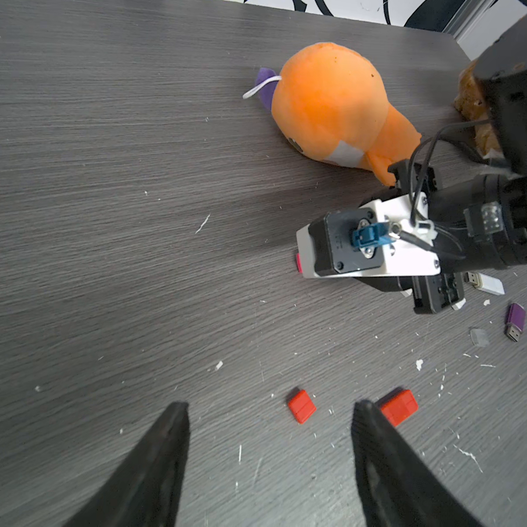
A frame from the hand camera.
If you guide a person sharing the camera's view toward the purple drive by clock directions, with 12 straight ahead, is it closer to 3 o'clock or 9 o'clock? 3 o'clock.
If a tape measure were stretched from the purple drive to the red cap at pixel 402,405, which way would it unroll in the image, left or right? Left.
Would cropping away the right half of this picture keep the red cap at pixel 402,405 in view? No.
